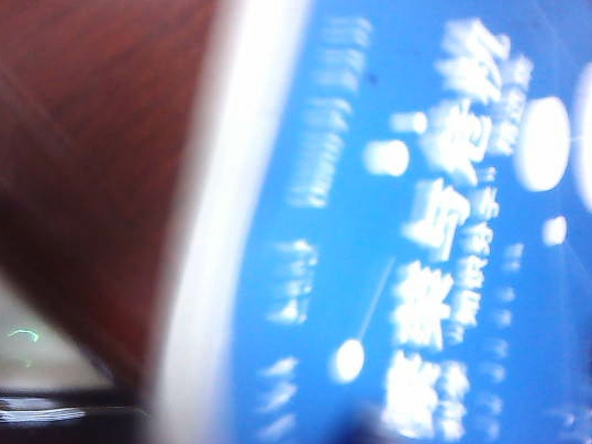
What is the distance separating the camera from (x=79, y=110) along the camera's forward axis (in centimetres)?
9.8

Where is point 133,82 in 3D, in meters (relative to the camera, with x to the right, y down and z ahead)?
(-0.033, -0.028, 0.105)

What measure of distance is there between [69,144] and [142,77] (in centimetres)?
2.1

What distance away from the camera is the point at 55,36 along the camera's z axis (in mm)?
95

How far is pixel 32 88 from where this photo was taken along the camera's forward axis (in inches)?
3.65

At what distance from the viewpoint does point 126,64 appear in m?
0.104

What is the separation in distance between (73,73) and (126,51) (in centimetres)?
1.2

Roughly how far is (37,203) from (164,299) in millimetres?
31

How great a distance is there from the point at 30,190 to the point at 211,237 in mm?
35

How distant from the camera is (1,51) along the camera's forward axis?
89 millimetres

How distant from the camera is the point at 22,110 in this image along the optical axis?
92 mm

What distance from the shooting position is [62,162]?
9.7 centimetres

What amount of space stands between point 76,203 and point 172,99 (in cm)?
3.0

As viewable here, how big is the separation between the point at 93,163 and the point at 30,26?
0.026 m

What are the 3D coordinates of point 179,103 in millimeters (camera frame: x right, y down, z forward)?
(-25, -26, 111)

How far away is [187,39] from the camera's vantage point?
11.2 centimetres

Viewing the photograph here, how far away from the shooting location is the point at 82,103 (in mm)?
98

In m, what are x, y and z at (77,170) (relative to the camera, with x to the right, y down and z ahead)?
(-0.042, -0.010, 0.098)
